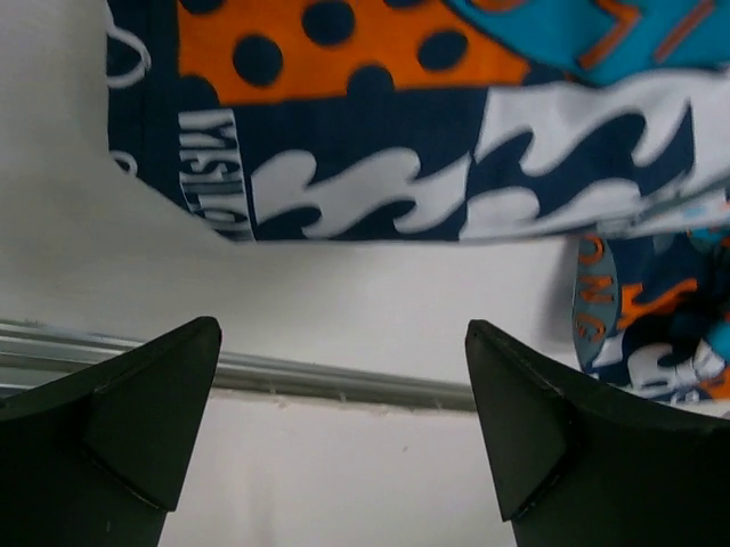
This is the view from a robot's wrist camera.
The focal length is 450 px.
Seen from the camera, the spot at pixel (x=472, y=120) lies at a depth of twelve centimetres.
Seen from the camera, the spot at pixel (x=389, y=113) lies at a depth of twelve centimetres.
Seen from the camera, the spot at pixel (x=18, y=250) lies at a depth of sixteen centimetres.
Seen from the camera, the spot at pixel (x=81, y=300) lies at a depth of nineteen centimetres.
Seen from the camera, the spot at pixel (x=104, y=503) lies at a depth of eight centimetres.
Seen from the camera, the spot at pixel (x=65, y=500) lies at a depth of seven centimetres.
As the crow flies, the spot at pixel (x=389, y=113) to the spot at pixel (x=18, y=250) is fourteen centimetres.
